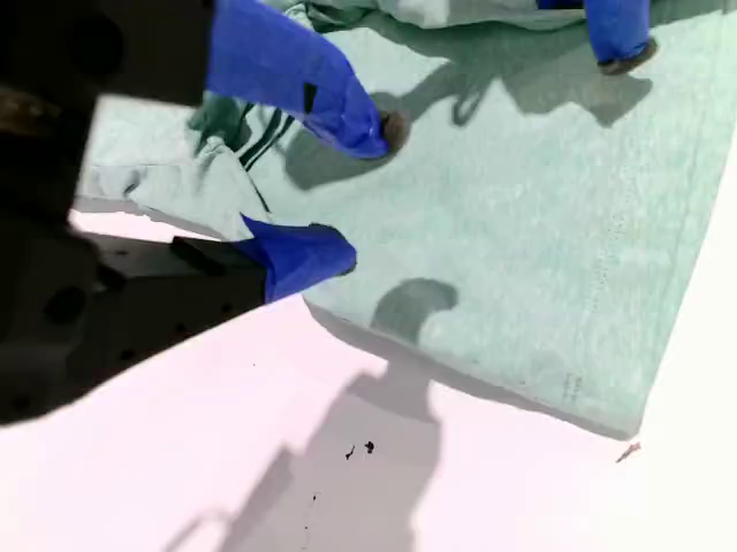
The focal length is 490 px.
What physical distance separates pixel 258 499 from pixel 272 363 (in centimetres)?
4.3

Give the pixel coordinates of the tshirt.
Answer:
(541, 230)

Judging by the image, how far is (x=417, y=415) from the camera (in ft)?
0.45

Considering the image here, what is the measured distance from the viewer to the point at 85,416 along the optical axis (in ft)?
0.59

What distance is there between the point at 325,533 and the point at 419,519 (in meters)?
0.03

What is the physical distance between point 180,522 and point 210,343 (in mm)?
60

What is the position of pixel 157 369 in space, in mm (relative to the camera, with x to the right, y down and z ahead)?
(-83, 40, 177)

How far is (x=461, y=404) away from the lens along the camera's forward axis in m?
0.14

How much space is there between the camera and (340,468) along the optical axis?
0.464ft

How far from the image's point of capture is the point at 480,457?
128 mm

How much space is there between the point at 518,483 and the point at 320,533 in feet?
0.18

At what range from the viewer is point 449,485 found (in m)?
0.13

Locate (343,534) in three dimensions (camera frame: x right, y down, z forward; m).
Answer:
(-0.013, 0.079, 0.135)

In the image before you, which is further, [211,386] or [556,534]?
[211,386]

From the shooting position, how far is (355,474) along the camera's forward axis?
13.9 cm

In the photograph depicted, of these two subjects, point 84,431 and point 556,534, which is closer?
point 556,534

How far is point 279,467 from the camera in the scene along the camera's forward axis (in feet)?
0.49
